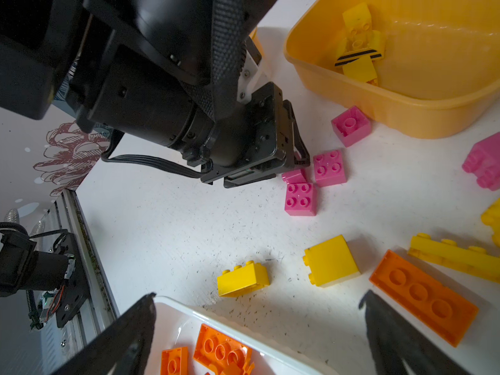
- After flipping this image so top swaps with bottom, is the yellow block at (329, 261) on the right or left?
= right
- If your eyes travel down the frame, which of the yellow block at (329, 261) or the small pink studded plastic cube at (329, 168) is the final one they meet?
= the yellow block
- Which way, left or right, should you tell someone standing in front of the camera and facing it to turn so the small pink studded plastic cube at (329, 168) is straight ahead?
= left
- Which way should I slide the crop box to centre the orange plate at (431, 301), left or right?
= right
